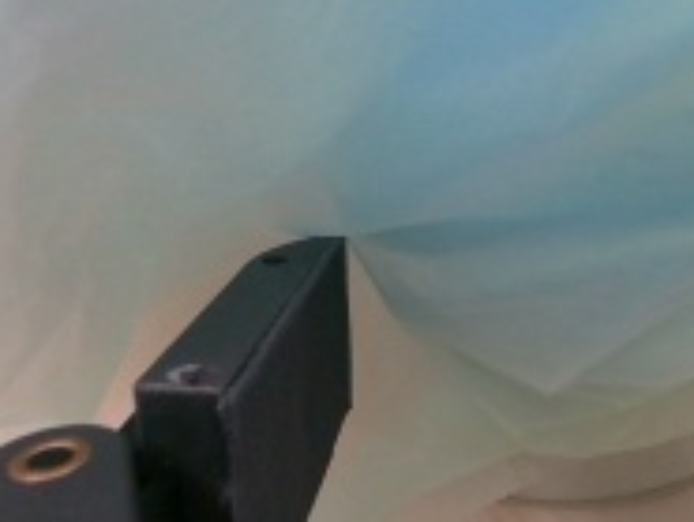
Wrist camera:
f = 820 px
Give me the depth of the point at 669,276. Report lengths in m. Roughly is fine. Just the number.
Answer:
0.08
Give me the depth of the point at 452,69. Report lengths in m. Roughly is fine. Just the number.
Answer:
0.08
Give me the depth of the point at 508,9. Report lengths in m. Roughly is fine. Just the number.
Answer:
0.07
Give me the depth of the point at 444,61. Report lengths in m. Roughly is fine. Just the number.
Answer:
0.08
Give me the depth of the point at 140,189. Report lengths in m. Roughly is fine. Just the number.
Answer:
0.10
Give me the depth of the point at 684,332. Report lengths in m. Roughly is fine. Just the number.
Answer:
0.09
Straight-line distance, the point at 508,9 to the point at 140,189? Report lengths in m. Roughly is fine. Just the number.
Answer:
0.05
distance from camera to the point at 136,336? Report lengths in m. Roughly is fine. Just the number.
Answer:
0.12
